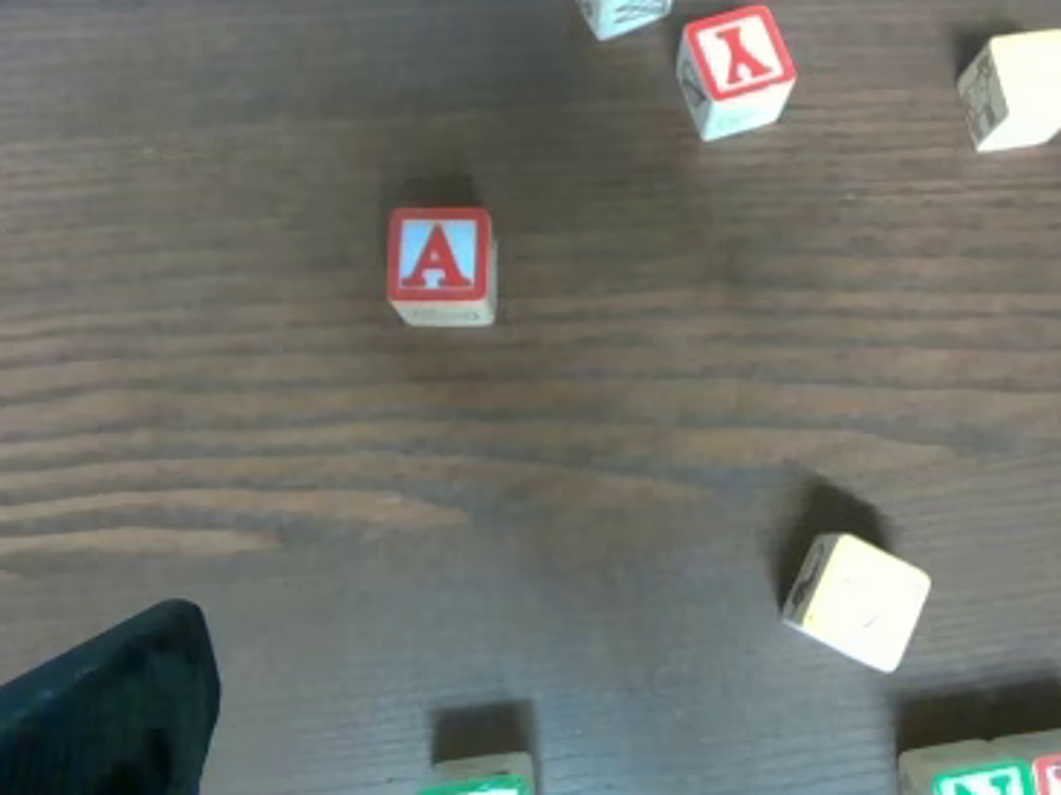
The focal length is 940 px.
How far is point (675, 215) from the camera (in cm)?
32.7
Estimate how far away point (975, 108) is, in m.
0.337
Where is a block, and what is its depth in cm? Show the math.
Position in the image: (862, 588)
Opposite edges: (834, 650), (880, 550)
Size in the image = √((880 - 834)² + (650 - 550)²) = 110 px
True size ≈ 3.1 cm
Distance from the camera = focal length × true size / size in the image = 940 × 3.1 / 110 = 26.5 cm
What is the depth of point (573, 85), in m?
0.336
